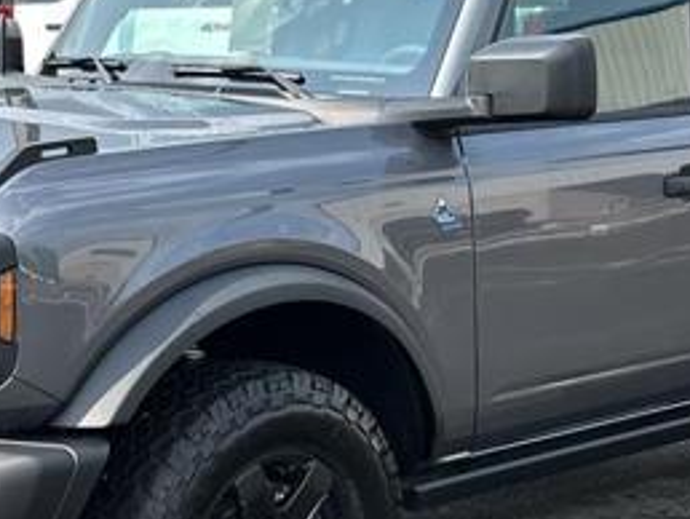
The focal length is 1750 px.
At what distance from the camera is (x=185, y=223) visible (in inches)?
144

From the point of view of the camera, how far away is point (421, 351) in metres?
4.10

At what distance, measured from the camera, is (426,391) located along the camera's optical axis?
4.15 m

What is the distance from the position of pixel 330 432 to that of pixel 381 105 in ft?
2.74

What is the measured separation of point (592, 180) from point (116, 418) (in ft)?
5.27

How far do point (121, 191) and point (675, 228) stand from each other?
1.78 metres

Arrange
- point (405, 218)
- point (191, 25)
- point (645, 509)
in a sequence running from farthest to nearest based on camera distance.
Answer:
point (645, 509), point (191, 25), point (405, 218)

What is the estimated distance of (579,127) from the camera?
15.0 ft

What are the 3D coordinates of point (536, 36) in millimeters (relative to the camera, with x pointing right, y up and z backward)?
(467, 546, -4280)

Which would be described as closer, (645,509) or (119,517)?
(119,517)

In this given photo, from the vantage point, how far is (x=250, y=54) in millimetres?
4660

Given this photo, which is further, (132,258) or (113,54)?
(113,54)

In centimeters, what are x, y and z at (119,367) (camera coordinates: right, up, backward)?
(-45, -22, -350)

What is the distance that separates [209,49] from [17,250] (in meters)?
1.56

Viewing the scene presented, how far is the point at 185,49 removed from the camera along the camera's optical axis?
483cm

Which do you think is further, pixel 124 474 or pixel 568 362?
pixel 568 362

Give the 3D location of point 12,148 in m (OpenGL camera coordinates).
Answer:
(-0.69, 0.23, -3.61)

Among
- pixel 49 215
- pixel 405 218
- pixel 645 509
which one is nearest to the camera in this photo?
pixel 49 215

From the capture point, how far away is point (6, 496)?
330 cm

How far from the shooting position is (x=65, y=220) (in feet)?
11.3

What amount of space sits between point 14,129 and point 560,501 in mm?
2725

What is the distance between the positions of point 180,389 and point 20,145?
624 millimetres

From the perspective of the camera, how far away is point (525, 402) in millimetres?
4415
